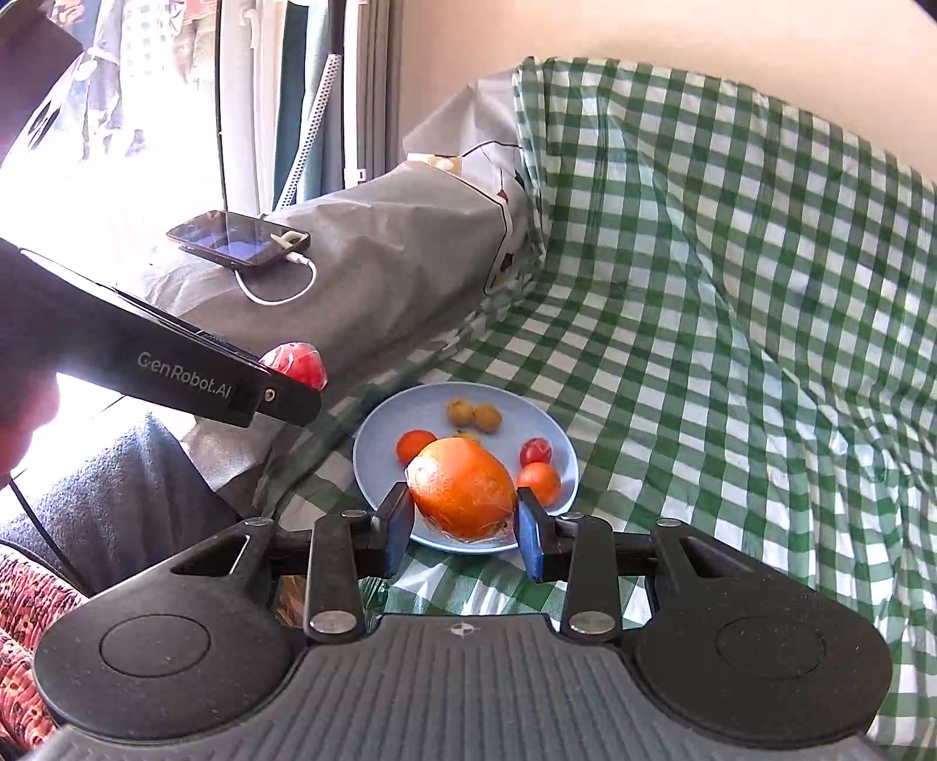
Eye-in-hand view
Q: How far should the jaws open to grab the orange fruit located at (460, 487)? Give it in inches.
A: 1.4 in.
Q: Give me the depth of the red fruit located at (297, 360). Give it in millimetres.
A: 192 mm.
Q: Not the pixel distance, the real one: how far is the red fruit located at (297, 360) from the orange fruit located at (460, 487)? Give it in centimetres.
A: 10.8 cm.
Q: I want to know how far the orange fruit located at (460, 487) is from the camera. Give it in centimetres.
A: 12.8 cm.
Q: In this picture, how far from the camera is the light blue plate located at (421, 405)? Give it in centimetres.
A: 43.1 cm.
